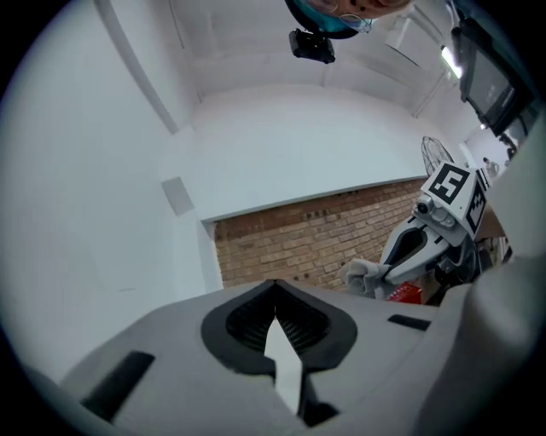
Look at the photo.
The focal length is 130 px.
<question>Please tell me the depth of the spot at pixel x=363, y=216 as seen from the camera. Give it in inches.</question>
<answer>37.3</answer>
<question>Estimate the camera's range to the spot at pixel x=263, y=283. Give it in inches.</question>
<answer>3.8</answer>
<question>Depth check: which is nearer the camera, the spot at pixel x=241, y=225 or the spot at pixel x=179, y=204?</question>
<answer>spot at pixel x=179, y=204</answer>
<question>How far away from the viewer does the spot at pixel x=223, y=277 sit? Give it in inches.</question>
<answer>32.9</answer>
<question>What's the depth to the spot at pixel x=229, y=270? Give it in inches.</question>
<answer>33.4</answer>
<question>Give me the range from the camera to the spot at pixel x=240, y=159. Give it in inches.</question>
<answer>35.2</answer>
<question>How far would I have to move to get from the spot at pixel x=223, y=277 to the spot at pixel x=179, y=204 in a straight line? Give it in inches.</question>
<answer>22.7</answer>
